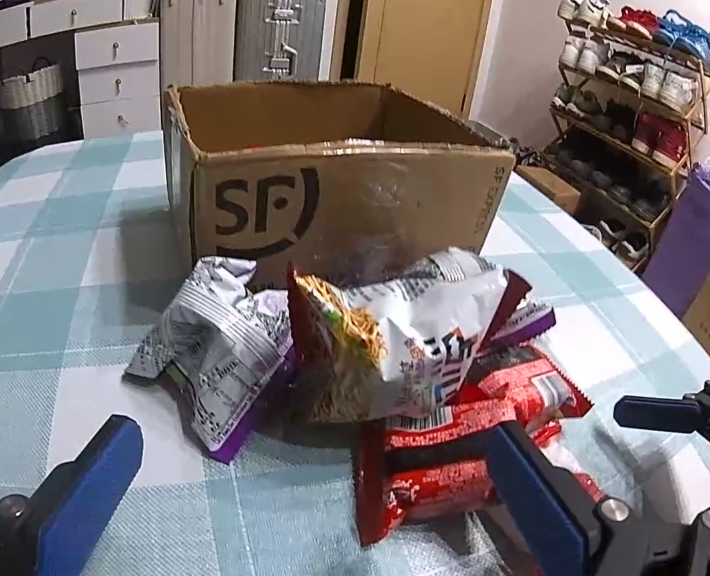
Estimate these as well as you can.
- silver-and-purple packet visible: 1
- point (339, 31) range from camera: 237.4 cm
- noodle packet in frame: 1
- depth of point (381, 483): 20.9 cm
